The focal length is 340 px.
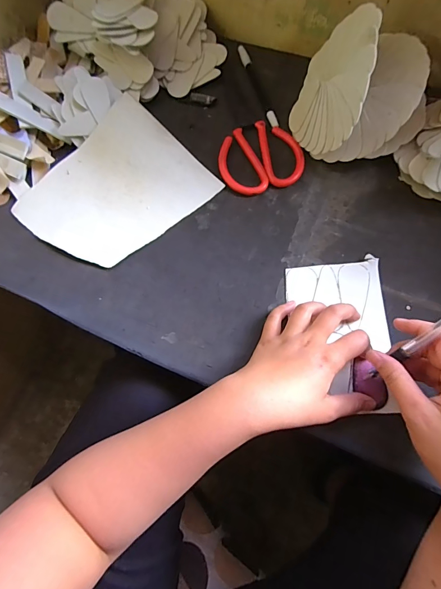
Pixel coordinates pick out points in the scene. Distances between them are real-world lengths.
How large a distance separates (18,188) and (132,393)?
0.282 m

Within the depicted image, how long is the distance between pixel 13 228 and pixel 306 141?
357 mm

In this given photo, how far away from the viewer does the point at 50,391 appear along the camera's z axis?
0.799 meters

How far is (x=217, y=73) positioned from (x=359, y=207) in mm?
260

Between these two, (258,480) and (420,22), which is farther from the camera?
(258,480)

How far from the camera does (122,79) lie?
0.419m

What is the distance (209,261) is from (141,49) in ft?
0.914

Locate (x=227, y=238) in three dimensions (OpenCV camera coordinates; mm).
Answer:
(8, -64, 379)

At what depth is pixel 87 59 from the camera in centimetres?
44.6

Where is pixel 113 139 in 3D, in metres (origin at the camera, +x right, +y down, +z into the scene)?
(-0.132, -0.191, 0.403)

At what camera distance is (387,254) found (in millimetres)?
368

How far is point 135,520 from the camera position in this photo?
0.284 metres

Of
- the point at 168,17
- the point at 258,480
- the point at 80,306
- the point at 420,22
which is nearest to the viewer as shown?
the point at 80,306

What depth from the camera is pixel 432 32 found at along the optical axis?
377 mm

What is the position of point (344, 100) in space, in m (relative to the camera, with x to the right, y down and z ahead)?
(0.122, -0.192, 0.330)

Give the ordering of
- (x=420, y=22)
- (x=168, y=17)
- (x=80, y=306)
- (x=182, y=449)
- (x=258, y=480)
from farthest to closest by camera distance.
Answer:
(x=258, y=480) > (x=168, y=17) > (x=420, y=22) > (x=80, y=306) > (x=182, y=449)

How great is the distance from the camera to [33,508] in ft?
0.876

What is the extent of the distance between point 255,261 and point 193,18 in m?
0.340

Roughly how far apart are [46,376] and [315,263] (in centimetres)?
71.4

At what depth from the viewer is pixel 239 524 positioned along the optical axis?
70.8 cm

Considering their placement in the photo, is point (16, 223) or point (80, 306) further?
point (16, 223)

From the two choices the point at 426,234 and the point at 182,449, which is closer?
the point at 182,449

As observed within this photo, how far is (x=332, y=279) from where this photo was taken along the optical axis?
36.2 cm
